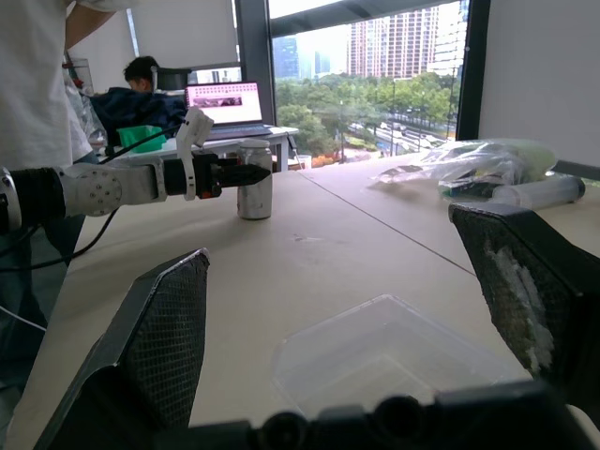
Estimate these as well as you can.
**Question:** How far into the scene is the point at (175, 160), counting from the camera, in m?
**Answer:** 0.447 m, roughly.

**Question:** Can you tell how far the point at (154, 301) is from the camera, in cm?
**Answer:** Roughly 7.2 cm from the viewpoint.

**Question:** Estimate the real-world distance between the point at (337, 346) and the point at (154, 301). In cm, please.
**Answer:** Just about 21.1 cm.

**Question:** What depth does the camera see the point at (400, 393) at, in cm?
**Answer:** That's 22.9 cm.

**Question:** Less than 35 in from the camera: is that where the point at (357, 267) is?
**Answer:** Yes.

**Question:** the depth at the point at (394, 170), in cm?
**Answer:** Approximately 67.1 cm.

